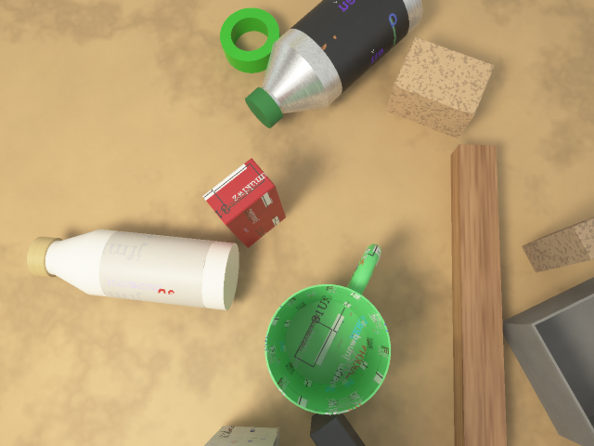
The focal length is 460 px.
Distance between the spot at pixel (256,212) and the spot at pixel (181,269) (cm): 6.8
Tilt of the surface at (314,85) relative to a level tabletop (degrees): 56
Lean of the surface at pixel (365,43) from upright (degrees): 41
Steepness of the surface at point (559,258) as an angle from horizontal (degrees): 90
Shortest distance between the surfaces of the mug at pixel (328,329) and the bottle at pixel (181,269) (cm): 4.2
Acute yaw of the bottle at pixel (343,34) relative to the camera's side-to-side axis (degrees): 43
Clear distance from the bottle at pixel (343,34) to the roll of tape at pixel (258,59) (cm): 0.9
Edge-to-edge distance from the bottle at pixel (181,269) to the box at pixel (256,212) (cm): 0.4
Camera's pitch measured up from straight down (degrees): 13
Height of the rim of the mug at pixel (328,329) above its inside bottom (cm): 8.6
